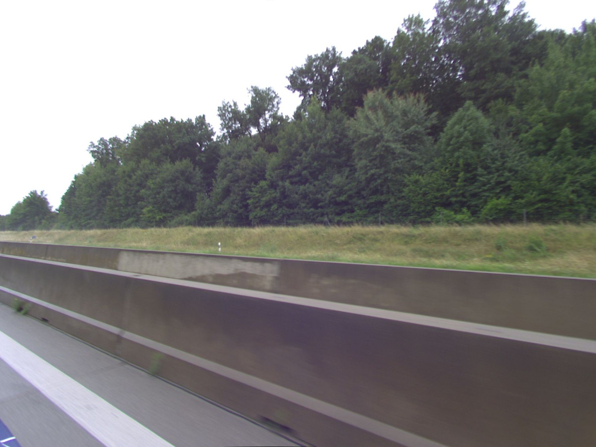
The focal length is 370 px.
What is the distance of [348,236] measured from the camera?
31602 millimetres

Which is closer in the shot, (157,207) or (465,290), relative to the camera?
(465,290)

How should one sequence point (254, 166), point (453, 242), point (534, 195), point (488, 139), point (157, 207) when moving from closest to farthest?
point (453, 242) < point (534, 195) < point (488, 139) < point (254, 166) < point (157, 207)

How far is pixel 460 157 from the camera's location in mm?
35195

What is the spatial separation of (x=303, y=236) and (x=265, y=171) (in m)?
22.7

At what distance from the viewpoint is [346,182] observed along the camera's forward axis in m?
42.2

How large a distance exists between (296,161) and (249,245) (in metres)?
14.0

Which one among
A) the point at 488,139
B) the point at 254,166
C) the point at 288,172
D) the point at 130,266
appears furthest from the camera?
the point at 254,166

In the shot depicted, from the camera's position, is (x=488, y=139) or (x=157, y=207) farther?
(x=157, y=207)

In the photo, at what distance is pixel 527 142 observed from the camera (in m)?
34.6

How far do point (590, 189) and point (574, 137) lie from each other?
453 centimetres

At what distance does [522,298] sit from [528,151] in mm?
35565

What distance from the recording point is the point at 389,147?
126 feet

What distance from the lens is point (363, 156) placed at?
137 feet

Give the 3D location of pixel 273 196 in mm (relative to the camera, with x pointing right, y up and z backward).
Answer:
(-3213, 3420, -47871)

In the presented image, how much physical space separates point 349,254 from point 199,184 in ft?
153

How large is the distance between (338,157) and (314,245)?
17783mm

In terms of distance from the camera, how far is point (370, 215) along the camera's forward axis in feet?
138

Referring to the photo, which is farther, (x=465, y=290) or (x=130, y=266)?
(x=130, y=266)

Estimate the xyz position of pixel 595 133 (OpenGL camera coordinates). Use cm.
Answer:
(2441, 723, -3234)

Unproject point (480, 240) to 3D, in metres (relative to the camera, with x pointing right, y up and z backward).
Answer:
(11.91, -1.10, -25.30)

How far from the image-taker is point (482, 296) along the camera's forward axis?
4719 mm

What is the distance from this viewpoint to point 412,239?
27.9m
